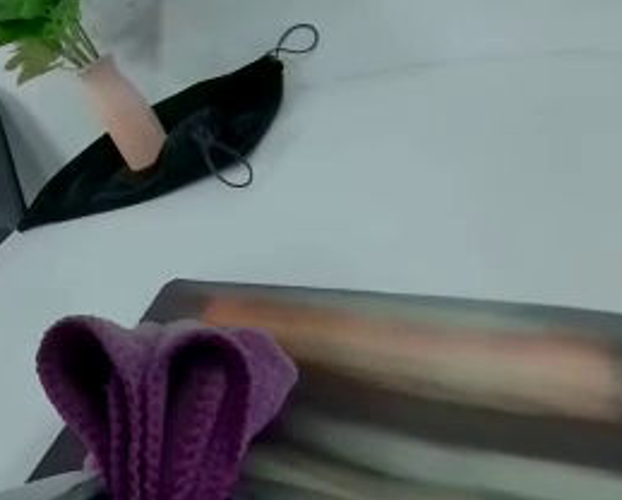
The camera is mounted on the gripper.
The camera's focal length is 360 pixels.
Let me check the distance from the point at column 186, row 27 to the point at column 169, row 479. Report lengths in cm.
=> 47.8
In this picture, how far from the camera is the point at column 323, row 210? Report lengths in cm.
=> 22.8
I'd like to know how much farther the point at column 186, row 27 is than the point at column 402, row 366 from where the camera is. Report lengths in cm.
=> 26.5
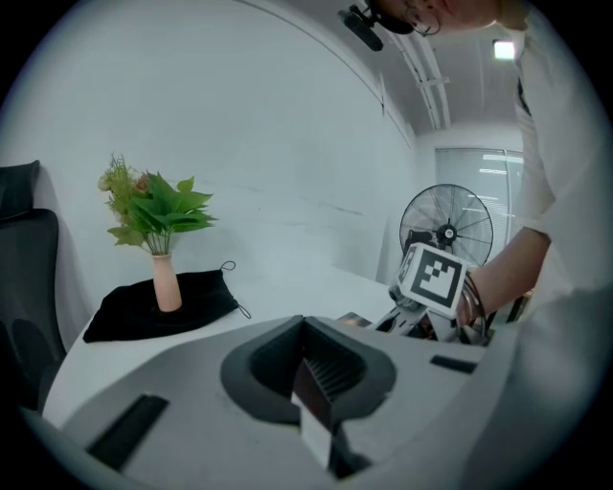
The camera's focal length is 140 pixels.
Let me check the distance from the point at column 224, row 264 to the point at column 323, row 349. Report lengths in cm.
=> 45.2
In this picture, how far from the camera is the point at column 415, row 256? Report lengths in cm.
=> 14.3
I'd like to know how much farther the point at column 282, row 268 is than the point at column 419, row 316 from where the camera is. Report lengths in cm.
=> 45.0
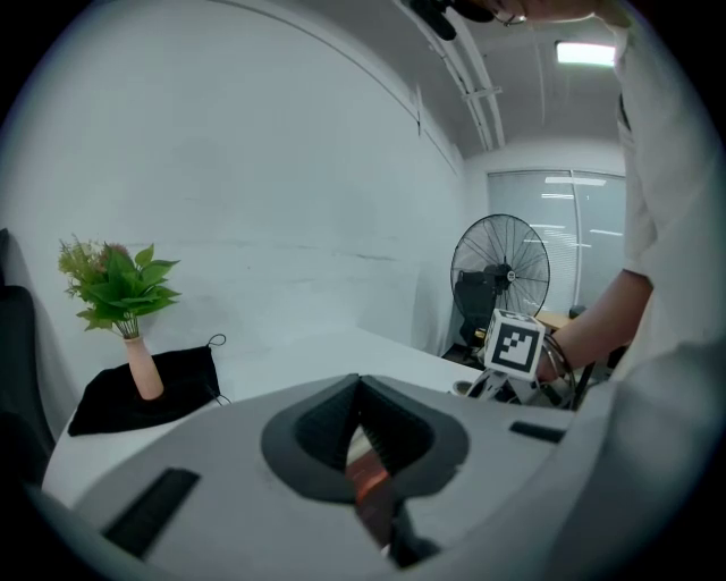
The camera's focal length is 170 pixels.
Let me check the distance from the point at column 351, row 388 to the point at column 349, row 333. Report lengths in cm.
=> 58.9
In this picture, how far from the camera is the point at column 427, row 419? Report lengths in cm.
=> 5.7
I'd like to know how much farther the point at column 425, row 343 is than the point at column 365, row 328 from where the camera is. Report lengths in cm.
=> 58.2
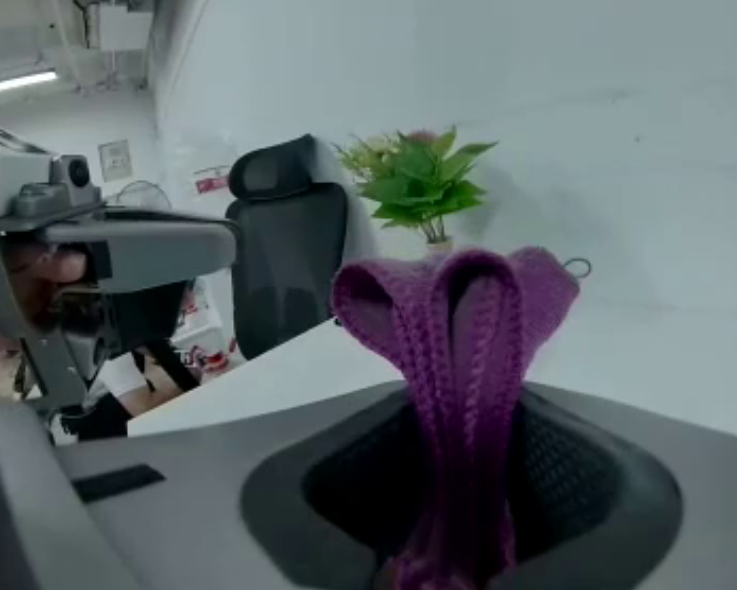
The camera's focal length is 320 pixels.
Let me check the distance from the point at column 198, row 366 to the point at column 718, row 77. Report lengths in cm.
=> 151.8
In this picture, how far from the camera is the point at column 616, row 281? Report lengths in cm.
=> 38.0
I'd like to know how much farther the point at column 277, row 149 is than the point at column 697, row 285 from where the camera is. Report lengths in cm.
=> 65.6
